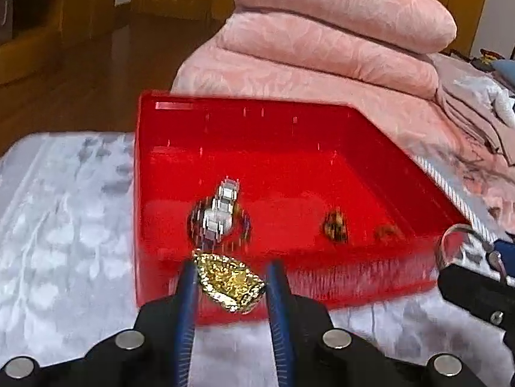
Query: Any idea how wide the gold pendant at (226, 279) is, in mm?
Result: Probably around 16mm.
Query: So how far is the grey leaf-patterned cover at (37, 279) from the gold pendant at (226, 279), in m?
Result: Close to 0.173m.
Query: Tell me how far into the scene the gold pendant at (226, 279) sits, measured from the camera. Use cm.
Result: That's 12.5cm.
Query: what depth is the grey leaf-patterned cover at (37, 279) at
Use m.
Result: 0.227m, roughly.
